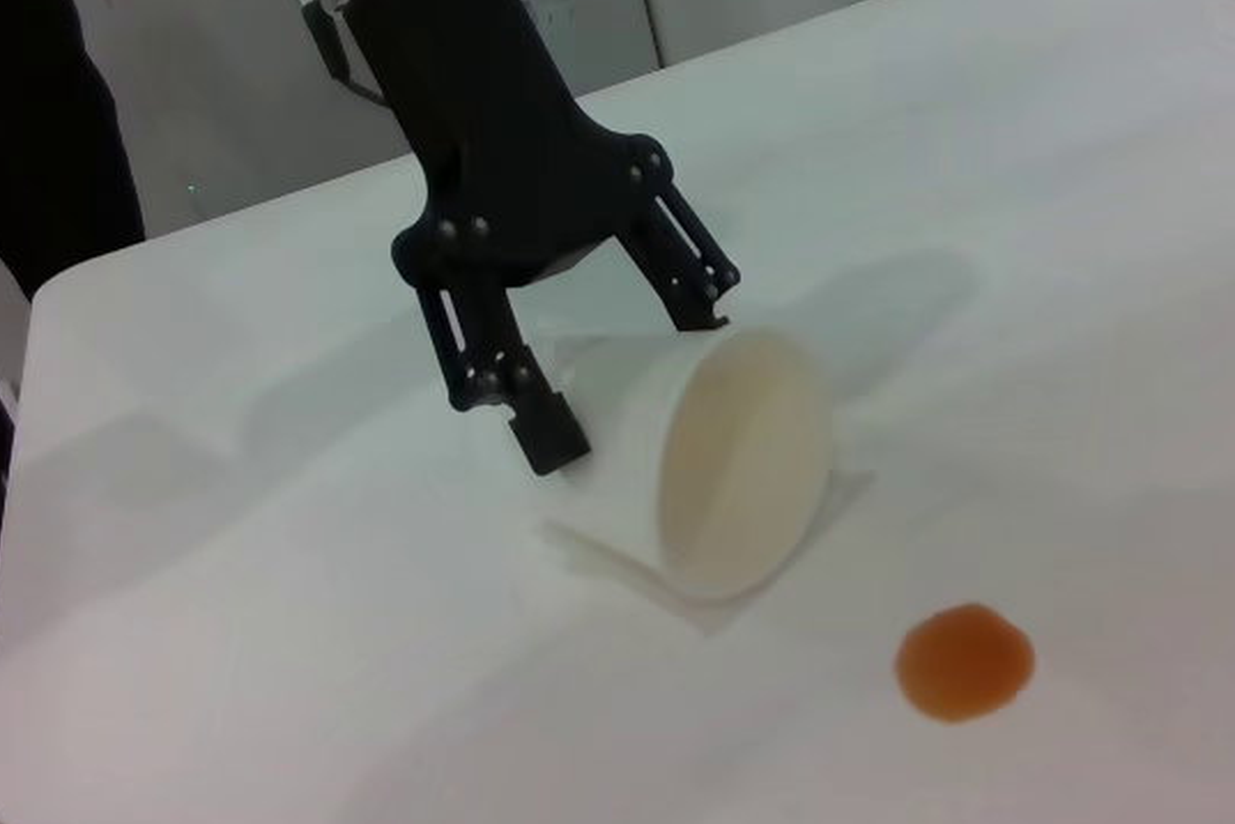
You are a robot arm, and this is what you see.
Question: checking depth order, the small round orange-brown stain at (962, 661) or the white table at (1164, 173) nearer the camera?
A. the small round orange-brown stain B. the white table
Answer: A

